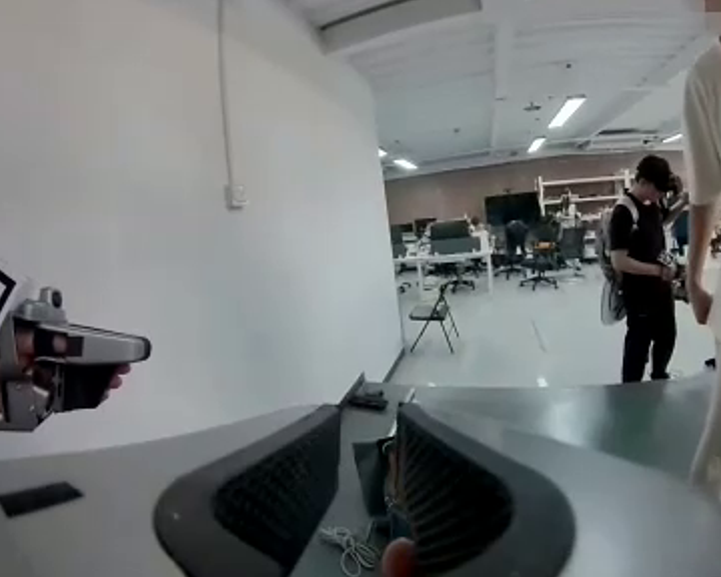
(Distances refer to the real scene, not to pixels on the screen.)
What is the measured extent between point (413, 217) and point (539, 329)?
2917mm

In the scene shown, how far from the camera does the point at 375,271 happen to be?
2600mm

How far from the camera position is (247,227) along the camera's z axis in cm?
124.8

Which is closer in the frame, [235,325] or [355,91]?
[235,325]

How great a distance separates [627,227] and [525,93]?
2712 mm

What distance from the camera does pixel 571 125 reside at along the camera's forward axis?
158.62 inches

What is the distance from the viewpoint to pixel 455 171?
497.2 centimetres

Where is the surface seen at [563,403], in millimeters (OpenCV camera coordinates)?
(1189, 705, 1545)

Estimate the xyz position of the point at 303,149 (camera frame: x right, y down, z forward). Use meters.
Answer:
(-0.336, -0.800, 1.629)

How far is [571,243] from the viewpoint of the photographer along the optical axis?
479.1 centimetres

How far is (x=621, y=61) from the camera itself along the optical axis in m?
1.99

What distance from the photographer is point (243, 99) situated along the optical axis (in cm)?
117.8

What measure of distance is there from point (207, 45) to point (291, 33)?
0.79 m

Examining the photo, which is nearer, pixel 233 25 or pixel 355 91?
pixel 233 25

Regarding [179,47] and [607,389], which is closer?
[179,47]

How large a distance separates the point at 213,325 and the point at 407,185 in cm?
467.3

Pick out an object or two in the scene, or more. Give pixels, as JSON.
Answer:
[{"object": "cable", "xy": [357, 555]}]

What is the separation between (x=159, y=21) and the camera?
737 millimetres
